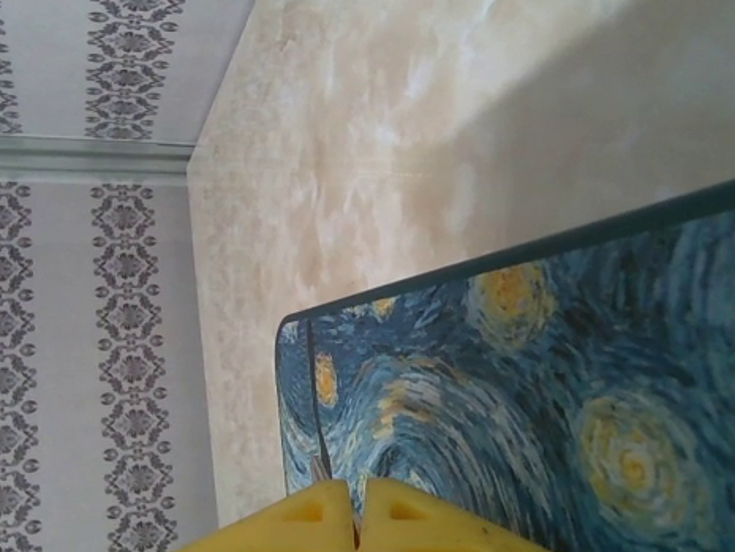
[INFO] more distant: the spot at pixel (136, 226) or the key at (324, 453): spot at pixel (136, 226)
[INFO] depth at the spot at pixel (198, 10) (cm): 50.7
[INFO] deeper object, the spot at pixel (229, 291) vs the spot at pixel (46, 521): spot at pixel (46, 521)
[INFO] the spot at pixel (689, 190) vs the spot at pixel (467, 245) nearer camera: spot at pixel (689, 190)
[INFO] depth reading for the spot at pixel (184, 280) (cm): 73.7
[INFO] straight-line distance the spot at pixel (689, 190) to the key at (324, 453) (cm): 10.1
